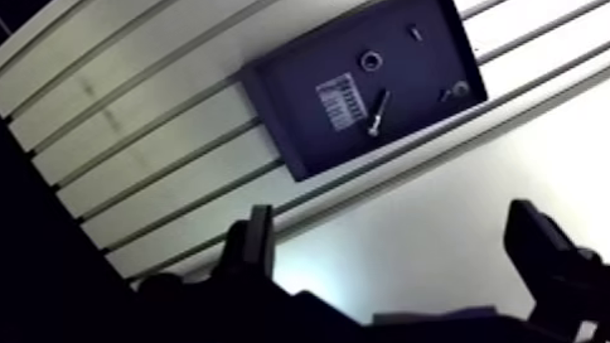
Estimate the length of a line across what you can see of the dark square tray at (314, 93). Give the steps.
Actual size ≈ 21.0 cm
Edge pixels: (264, 123), (465, 37)
Apparent size = √((465 - 264)² + (123 - 37)²) = 219 px
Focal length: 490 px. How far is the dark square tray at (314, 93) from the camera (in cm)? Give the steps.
Distance = focal length × actual size / apparent size = 490 × 21.0 / 219 = 47.0 cm
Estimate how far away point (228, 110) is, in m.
0.483
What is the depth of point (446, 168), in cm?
50.0
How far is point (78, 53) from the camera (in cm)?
45.6
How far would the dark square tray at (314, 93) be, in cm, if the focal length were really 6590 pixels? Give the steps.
Distance = focal length × actual size / apparent size = 6590 × 21.0 / 219 = 631.9 cm
